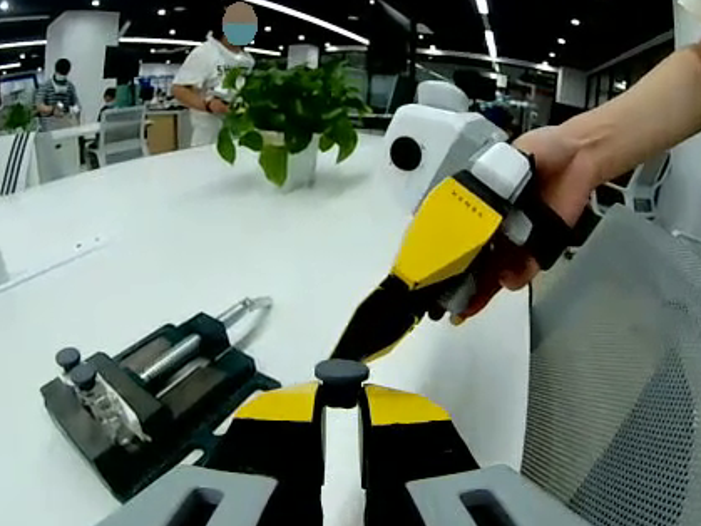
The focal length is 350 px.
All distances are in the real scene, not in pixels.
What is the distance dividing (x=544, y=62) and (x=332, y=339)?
253.56 inches

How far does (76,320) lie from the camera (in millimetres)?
281

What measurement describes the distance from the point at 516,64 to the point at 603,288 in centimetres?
618.6

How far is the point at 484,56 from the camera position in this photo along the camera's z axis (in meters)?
4.89

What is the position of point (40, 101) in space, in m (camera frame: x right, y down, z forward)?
(-3.257, -1.628, 2.355)

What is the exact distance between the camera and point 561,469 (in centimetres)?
18.9

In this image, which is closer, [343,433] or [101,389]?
[101,389]

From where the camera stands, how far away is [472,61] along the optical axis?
4992mm

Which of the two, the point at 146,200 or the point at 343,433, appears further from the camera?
the point at 146,200

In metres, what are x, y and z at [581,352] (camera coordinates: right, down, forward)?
(0.203, 0.082, 0.258)

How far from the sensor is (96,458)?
0.13 m

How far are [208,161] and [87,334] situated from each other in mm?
886

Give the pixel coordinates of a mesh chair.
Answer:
(656, 381)

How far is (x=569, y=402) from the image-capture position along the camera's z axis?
231 millimetres

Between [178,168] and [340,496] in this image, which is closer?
[340,496]

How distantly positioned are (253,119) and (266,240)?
32.2cm

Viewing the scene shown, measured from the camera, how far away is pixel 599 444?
17.6 centimetres

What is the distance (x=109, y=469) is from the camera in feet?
0.45
